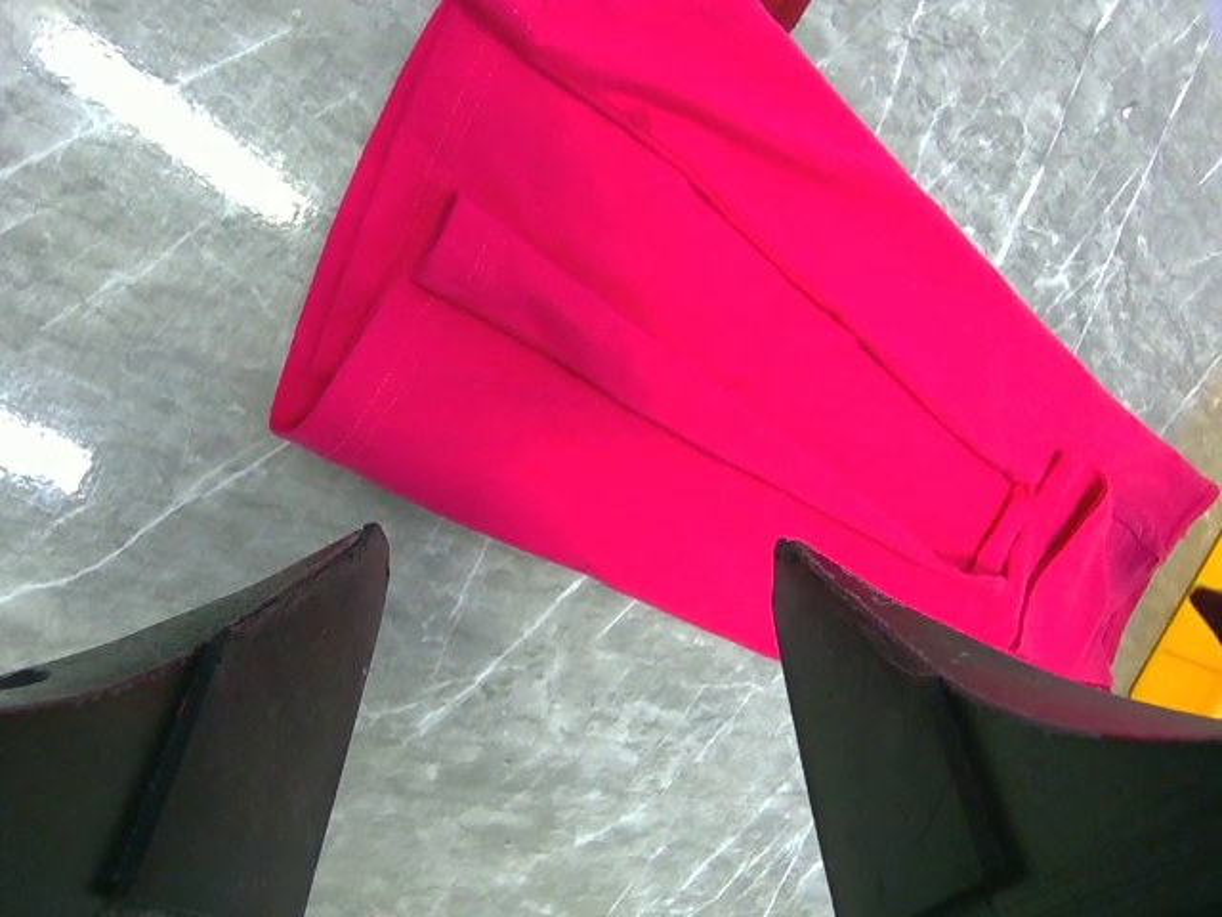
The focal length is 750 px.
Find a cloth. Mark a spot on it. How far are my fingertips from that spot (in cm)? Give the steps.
Where the fingertips would meet: at (578, 552), depth ~ 14.9 cm
Cloth: at (642, 319), depth ~ 31.3 cm
Forward = object depth - fingertip depth = 31.3 - 14.9 = 16.4 cm
Right of the fingertips ~ 2.0 cm
Down from the fingertips ~ -7.8 cm
Distance = sqrt(forward**2 + right**2 + down**2) = sqrt(16.4**2 + 2.0**2 + (-7.8)**2) = 18.3 cm
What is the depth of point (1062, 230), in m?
0.445
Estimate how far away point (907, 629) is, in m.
0.096
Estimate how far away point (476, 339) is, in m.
0.278
